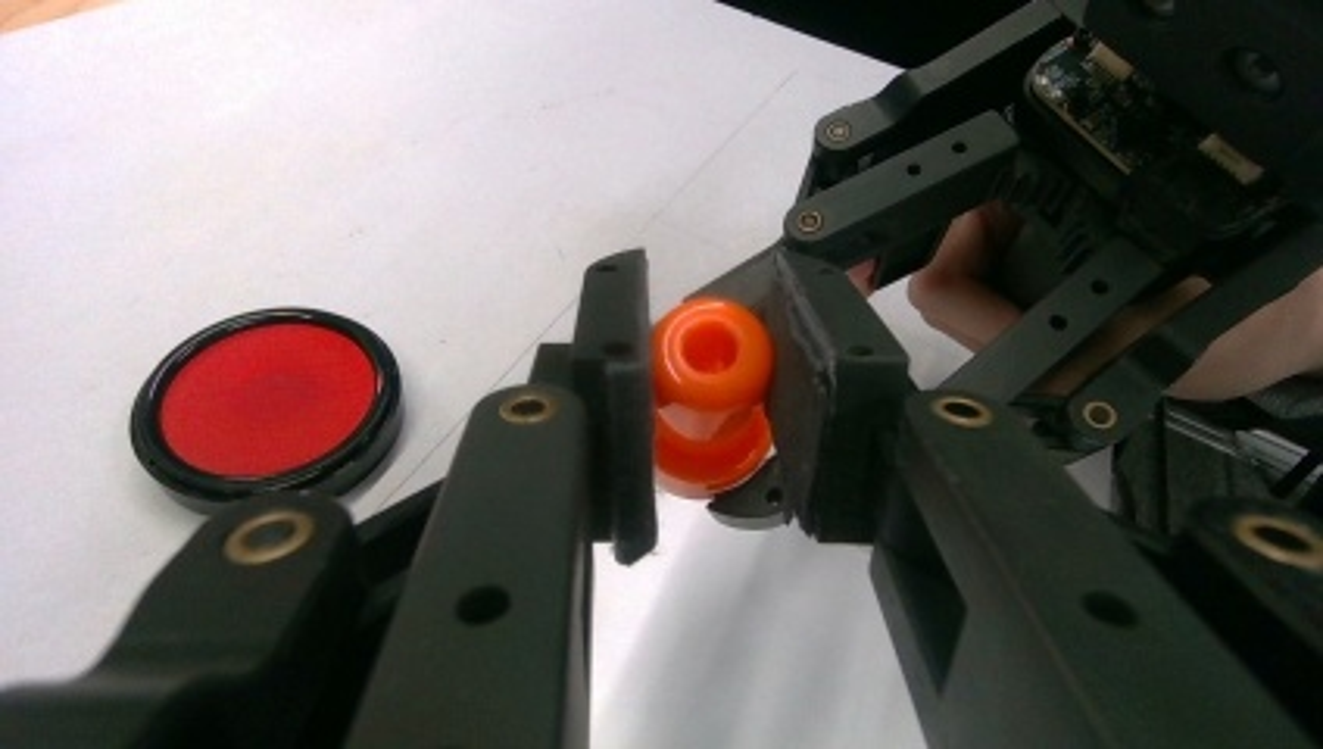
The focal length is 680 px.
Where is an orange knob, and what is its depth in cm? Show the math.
Pixel: (709, 338)
Edges: (712, 301), (712, 491)
Size in pixels = 491 - 301 = 190 px
Real size ≈ 3.0 cm
Distance = focal length * real size / size in pixels = 680 * 3.0 / 190 = 10.7 cm
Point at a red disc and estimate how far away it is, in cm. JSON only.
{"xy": [269, 397], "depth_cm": 19.1}
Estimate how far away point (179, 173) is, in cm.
26.2
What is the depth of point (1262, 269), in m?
0.115
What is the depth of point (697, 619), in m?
0.182
